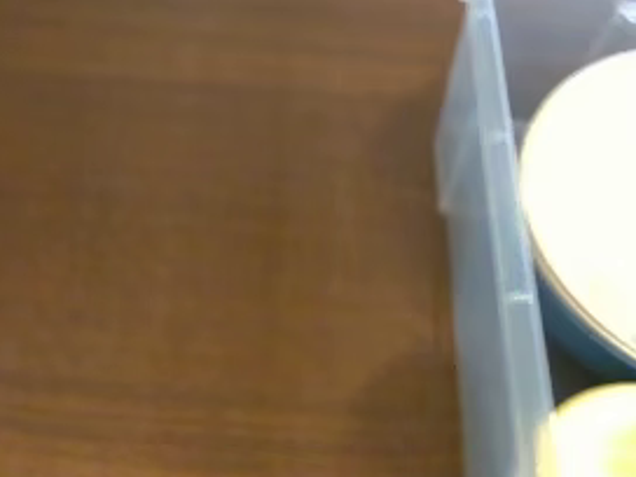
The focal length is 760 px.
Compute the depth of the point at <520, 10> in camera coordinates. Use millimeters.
443 mm
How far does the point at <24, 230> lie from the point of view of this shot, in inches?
17.4 in
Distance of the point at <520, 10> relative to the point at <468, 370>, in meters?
0.197 m
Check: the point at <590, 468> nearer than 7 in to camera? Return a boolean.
false
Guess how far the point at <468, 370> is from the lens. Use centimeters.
41.5 cm
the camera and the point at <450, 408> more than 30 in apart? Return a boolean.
false
